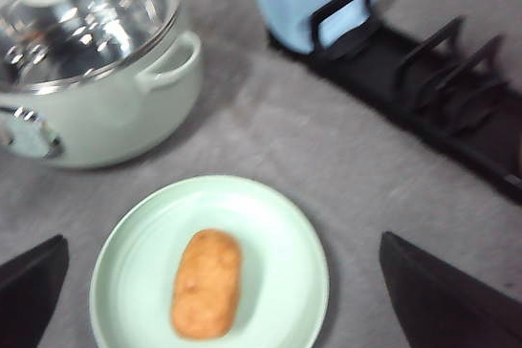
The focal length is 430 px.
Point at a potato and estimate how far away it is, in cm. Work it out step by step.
Location: (206, 286)
Edge pixels: (200, 339), (214, 229)
Apparent size = √((214 − 200)² + (339 − 229)²) = 111 px
True size ≈ 8.5 cm
Distance from the camera = focal length × true size / apparent size = 430 × 8.5 / 111 = 32.9 cm
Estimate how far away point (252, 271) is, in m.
0.385
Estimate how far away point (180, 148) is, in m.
0.489
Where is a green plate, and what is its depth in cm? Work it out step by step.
Location: (271, 336)
Edge pixels: (93, 275), (327, 275)
Apparent size = 327 − 93 = 234 px
True size ≈ 20.1 cm
Distance from the camera = focal length × true size / apparent size = 430 × 20.1 / 234 = 36.9 cm
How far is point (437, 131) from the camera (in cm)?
43.4
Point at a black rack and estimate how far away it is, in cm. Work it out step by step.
Location: (431, 76)
Edge pixels: (393, 122), (460, 17)
Apparent size = √((460 − 393)² + (122 − 17)²) = 125 px
True size ≈ 12.7 cm
Distance from the camera = focal length × true size / apparent size = 430 × 12.7 / 125 = 43.7 cm
